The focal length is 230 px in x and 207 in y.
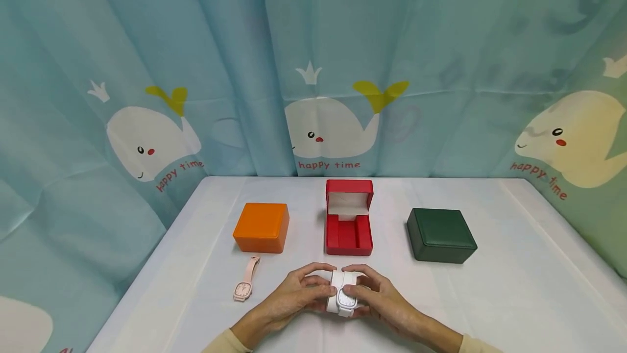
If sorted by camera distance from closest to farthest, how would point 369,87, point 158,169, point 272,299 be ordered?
point 272,299 < point 369,87 < point 158,169

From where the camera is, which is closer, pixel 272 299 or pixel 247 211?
pixel 272 299

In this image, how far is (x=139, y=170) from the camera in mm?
583

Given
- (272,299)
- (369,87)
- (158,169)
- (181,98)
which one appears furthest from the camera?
(158,169)

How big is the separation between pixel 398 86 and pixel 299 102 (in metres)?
0.216

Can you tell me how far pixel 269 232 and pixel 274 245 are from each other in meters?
0.040

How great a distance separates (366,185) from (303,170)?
26.3 centimetres

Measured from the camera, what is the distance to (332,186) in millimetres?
497

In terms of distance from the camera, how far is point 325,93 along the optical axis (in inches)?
19.83

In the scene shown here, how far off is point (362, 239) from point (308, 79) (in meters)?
0.398

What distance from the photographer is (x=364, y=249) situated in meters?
0.499

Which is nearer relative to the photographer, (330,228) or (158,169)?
(330,228)

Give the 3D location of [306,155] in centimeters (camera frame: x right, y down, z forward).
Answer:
(-2.2, -6.4, 65.3)

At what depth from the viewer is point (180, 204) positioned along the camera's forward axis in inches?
28.82

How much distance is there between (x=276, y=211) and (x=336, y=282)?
221 millimetres

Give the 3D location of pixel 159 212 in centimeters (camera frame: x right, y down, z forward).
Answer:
(-43.5, 11.5, 65.3)

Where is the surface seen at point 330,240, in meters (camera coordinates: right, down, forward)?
(0.038, 0.161, 0.516)

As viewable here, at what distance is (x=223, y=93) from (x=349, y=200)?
40.7cm

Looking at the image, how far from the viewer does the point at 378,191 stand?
681 mm

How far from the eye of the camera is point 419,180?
0.695 m

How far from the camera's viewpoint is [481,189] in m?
0.644

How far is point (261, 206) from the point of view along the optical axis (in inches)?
21.57

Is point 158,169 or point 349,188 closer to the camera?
point 349,188
